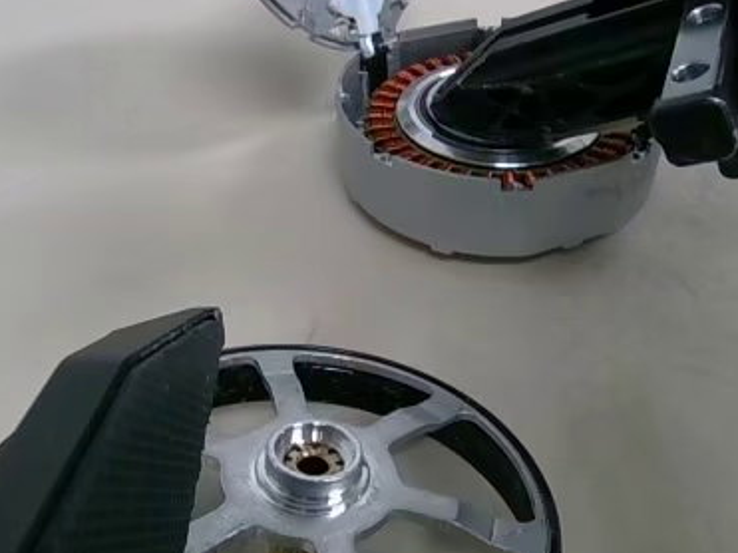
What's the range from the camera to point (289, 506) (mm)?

That's 124 millimetres.

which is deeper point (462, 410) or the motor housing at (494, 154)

Looks like the motor housing at (494, 154).

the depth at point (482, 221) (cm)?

I'd say 19.9 centimetres.

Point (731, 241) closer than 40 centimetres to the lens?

yes

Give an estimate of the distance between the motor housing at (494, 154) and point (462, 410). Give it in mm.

approx 77 millimetres

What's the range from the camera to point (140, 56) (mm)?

Around 296 millimetres.

